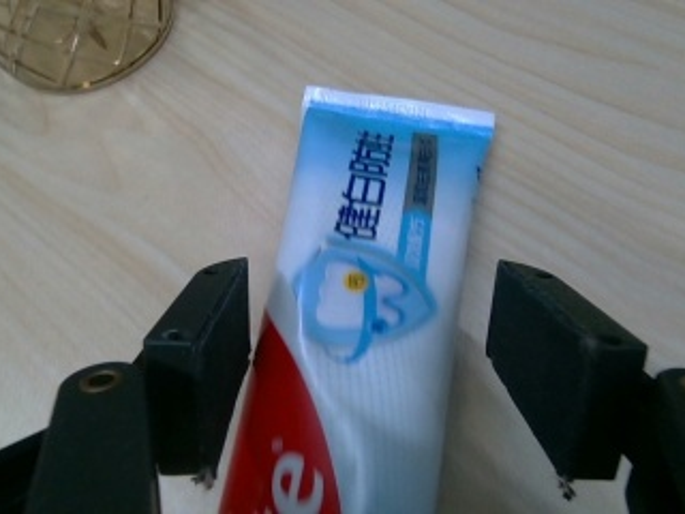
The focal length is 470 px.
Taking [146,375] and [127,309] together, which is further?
[127,309]

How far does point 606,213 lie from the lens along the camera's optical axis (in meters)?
0.133

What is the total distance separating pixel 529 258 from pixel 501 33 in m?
0.086

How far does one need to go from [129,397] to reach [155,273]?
0.082 meters

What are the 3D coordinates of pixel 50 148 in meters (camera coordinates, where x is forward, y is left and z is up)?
(0.158, 0.102, 0.038)

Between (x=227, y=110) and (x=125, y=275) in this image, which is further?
(x=227, y=110)

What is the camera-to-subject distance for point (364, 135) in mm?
137

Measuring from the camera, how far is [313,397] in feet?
0.342

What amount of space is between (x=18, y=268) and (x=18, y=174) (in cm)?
3.7

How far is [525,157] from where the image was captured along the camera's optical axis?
0.143 metres

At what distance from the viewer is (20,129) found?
16.3 cm

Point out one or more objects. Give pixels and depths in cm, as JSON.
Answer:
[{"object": "tube", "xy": [375, 266], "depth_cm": 11.7}]

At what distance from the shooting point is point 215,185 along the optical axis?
0.147 m

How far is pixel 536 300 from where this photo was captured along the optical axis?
81 mm

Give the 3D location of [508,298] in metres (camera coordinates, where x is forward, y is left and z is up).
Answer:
(0.090, -0.032, -0.008)

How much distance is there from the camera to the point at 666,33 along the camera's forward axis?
0.159m

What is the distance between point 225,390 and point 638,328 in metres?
0.103

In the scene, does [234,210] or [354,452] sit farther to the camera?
[234,210]
